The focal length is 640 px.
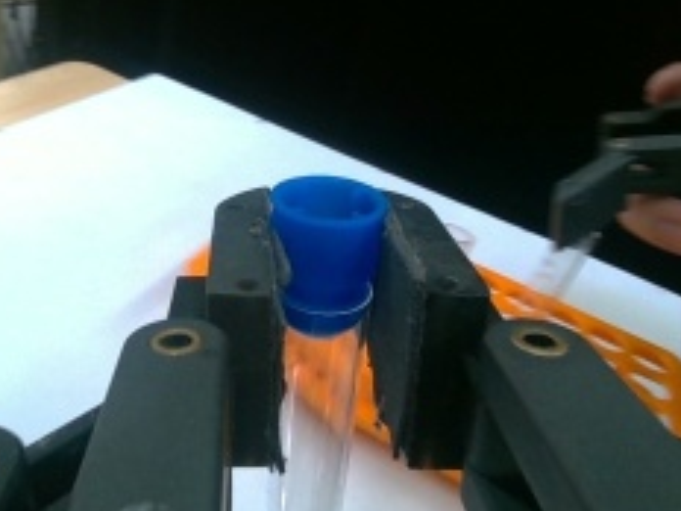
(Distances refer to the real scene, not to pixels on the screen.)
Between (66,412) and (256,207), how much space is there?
22.2 centimetres

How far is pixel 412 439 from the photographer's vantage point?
3.45 inches

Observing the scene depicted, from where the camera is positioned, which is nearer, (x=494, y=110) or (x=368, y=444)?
(x=368, y=444)

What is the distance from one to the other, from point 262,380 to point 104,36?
1.493 m

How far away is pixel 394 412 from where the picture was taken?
0.294ft

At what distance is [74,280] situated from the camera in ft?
1.143

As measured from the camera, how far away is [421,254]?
9.0 cm

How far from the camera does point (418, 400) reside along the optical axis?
0.086 m

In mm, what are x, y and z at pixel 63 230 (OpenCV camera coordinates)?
(-175, -15, 381)

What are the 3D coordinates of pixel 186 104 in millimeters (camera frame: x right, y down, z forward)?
(-142, -139, 567)

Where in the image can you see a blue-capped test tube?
[321, 268]

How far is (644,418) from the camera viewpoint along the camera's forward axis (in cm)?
6.5

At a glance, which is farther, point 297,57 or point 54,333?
point 297,57

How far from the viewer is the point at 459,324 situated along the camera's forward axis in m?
0.082

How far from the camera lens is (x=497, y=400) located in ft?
0.237

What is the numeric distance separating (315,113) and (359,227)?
1.178 metres

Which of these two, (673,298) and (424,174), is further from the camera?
(424,174)

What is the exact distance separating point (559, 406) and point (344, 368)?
0.168 ft
